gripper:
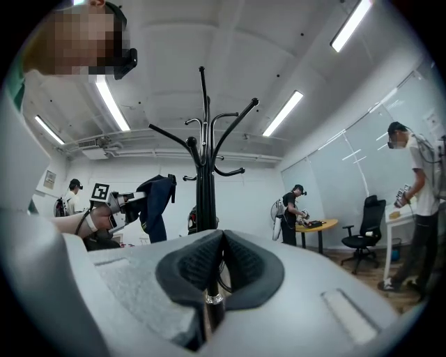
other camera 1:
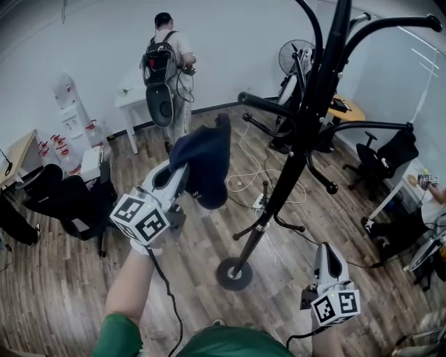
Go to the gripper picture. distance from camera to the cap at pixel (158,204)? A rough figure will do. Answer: About 1 ft.
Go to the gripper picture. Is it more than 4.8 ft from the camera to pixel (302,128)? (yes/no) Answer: Yes.
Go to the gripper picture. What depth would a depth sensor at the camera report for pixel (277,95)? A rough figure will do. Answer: About 7 ft.
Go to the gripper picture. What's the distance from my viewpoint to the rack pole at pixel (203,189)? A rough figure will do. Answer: About 1 ft.
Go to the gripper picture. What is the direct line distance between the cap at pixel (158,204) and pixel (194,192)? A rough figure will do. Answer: About 8 ft.
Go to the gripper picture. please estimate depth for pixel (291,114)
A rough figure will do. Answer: About 8 ft.
